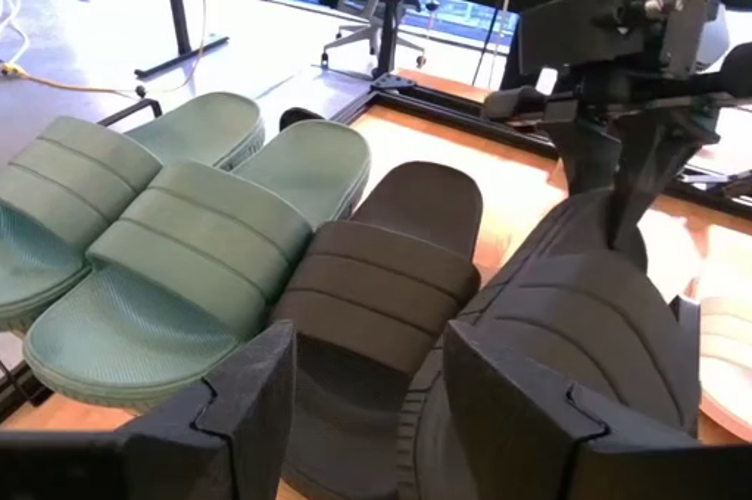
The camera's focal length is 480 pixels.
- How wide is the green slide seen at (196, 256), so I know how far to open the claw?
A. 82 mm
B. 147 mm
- A
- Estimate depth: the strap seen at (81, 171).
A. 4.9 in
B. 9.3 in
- B
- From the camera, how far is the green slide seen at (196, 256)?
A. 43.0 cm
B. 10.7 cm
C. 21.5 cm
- C
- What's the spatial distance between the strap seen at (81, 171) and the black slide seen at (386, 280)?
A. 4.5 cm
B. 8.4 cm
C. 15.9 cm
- C
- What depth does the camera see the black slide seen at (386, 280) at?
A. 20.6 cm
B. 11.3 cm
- A
